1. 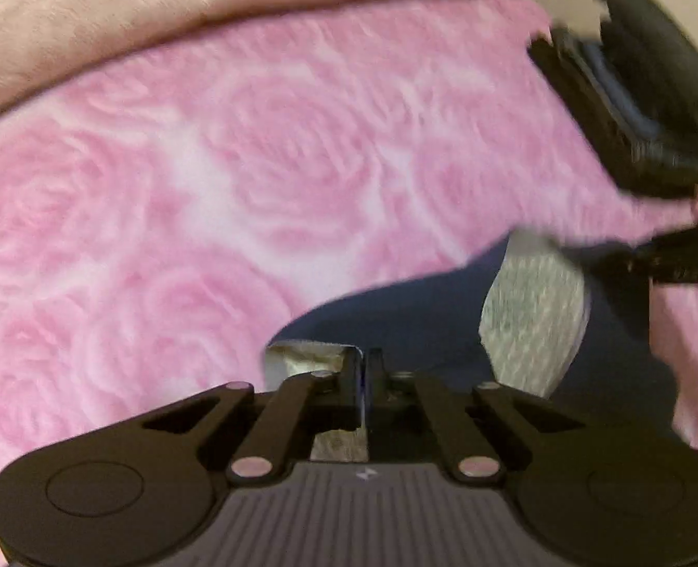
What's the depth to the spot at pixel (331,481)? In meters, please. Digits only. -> 0.060
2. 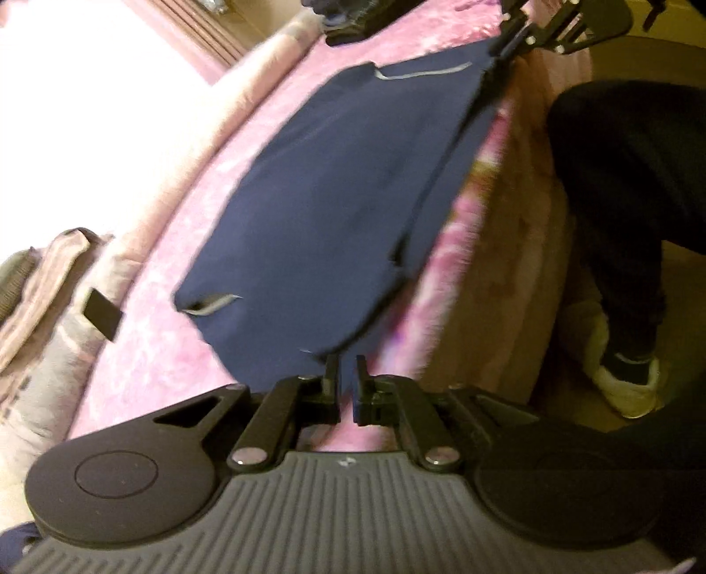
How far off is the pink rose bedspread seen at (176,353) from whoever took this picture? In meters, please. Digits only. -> 0.361
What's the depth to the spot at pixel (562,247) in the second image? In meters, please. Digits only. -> 0.326
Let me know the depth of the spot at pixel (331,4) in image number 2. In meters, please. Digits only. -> 0.584
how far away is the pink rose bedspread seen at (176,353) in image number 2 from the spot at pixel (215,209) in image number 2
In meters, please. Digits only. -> 0.284
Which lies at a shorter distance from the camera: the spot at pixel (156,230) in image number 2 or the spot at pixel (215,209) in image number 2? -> spot at pixel (215,209) in image number 2
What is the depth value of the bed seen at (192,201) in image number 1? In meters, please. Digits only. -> 0.200
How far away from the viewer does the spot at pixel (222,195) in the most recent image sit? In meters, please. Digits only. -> 0.548
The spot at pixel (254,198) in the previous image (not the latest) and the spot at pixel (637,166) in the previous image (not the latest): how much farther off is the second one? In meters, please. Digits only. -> 0.150
